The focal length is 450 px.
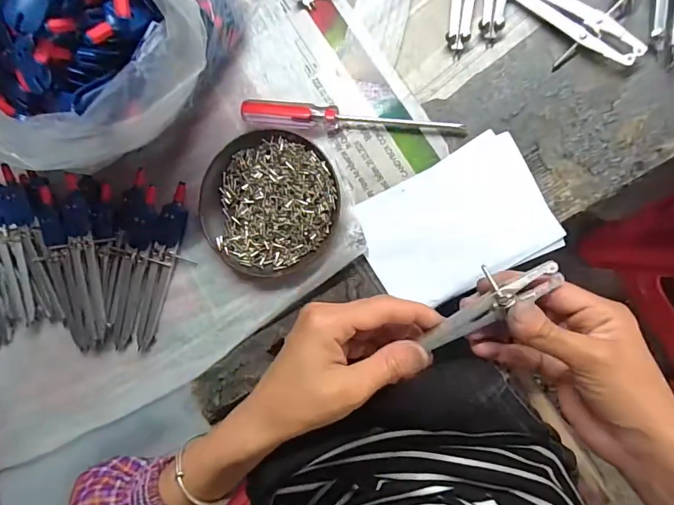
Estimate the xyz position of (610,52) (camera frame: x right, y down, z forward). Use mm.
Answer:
(186, -136, 312)

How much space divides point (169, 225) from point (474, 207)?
0.26m

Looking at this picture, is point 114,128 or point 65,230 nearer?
point 114,128

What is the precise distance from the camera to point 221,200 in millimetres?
373

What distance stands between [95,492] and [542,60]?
0.43 metres

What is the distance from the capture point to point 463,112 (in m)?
0.34

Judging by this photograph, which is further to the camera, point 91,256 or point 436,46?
point 91,256

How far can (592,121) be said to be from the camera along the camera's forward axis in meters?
0.32

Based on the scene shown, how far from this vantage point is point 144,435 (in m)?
0.40

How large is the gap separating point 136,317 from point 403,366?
255 mm

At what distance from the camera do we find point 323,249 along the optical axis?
35.6cm

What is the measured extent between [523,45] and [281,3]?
0.651ft

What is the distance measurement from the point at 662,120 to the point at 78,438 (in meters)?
0.54

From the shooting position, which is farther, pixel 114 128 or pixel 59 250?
pixel 59 250

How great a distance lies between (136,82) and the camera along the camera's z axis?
0.28 m

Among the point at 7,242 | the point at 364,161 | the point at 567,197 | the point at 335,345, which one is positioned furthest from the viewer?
the point at 7,242

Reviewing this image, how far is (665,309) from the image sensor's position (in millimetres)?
705

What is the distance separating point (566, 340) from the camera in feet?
0.85

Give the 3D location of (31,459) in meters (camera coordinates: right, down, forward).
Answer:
(-0.297, 0.201, 0.421)

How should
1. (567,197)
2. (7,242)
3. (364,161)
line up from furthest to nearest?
(7,242) > (364,161) > (567,197)

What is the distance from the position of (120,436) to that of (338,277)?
261mm

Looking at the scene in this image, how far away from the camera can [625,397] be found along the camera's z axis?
0.798 feet

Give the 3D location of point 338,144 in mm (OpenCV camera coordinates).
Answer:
(1, -88, 364)
